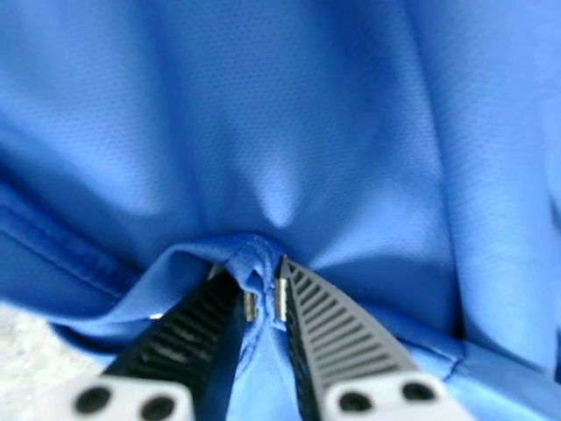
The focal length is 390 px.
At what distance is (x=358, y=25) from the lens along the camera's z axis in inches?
4.06

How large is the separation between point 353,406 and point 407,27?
90mm

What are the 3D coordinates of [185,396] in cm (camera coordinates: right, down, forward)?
(-1.7, 3.4, 7.3)

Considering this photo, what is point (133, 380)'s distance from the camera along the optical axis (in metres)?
0.080

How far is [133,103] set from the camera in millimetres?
100

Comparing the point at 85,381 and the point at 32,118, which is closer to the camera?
the point at 85,381

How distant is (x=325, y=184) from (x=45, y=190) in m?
0.080

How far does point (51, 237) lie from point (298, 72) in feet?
0.273

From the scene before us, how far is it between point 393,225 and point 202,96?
68 mm

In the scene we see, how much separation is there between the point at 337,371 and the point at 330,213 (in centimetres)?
5.0

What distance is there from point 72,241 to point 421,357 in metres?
0.114

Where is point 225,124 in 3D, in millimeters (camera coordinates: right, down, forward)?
(-15, -24, 109)

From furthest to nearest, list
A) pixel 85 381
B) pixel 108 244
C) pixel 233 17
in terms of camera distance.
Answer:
1. pixel 108 244
2. pixel 233 17
3. pixel 85 381

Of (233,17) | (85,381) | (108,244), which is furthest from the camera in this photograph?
(108,244)

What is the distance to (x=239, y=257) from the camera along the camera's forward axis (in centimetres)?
11.6

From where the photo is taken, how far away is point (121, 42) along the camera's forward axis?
0.095 meters

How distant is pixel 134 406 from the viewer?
70 millimetres

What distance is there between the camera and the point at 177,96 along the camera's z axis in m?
0.104

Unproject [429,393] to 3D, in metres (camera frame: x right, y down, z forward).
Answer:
(0.028, 0.034, 0.075)

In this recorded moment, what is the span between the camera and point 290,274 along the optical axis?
0.116 m

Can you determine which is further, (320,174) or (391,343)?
(320,174)

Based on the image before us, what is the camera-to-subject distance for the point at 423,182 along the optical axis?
0.392ft

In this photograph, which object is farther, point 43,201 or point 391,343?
point 43,201
